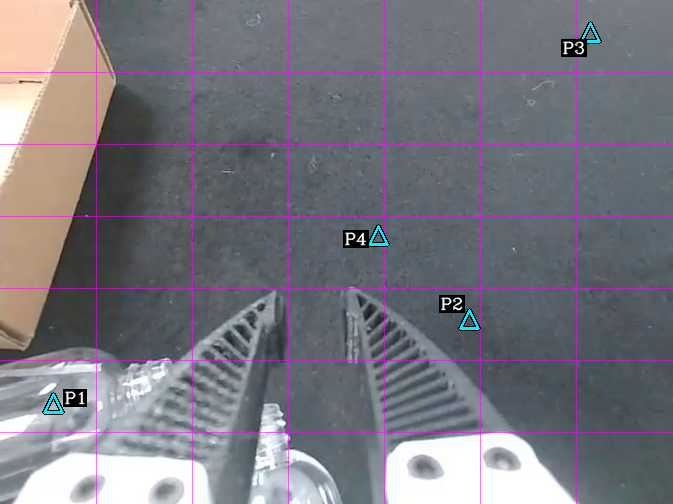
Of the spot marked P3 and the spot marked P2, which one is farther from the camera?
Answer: The spot marked P3.
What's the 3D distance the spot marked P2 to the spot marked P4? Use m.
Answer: 0.055 m.
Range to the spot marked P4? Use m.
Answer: 0.221 m.
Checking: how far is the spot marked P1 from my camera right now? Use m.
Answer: 0.154 m.
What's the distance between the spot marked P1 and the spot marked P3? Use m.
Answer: 0.340 m.
